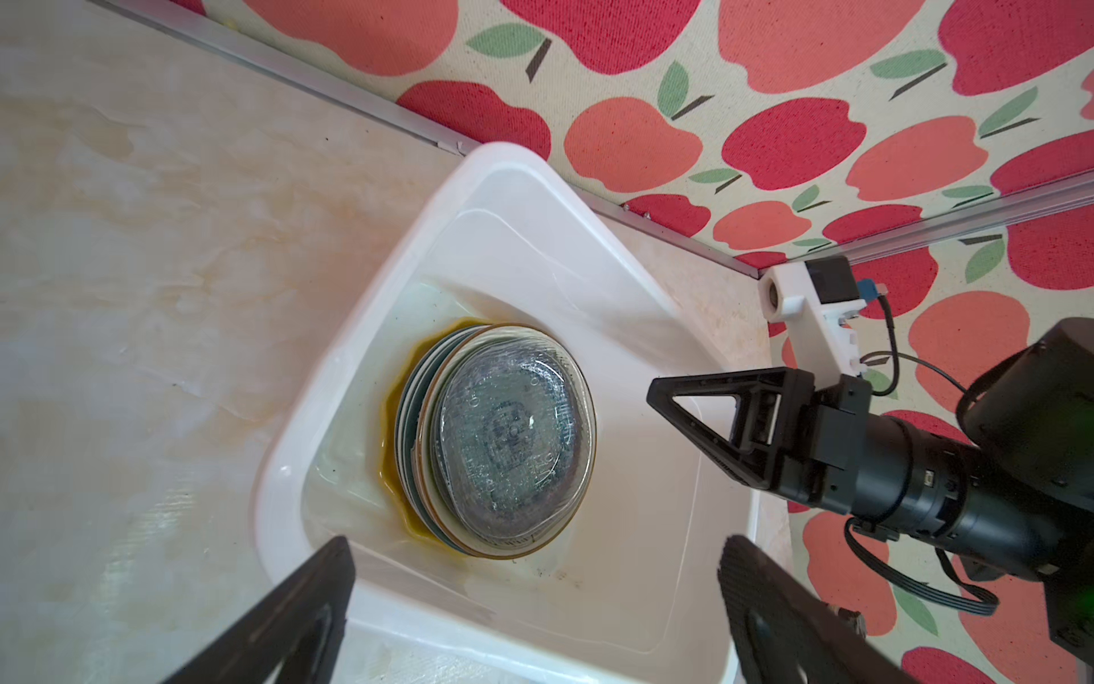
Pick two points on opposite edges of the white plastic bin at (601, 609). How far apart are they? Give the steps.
Physical size ≈ 23.2 cm
Edges: (452, 651), (655, 283)
Size in the image = √((655 − 452)² + (651 − 283)²) = 420 px
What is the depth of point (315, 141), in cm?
32.6
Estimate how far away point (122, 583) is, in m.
0.23
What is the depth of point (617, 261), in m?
0.26
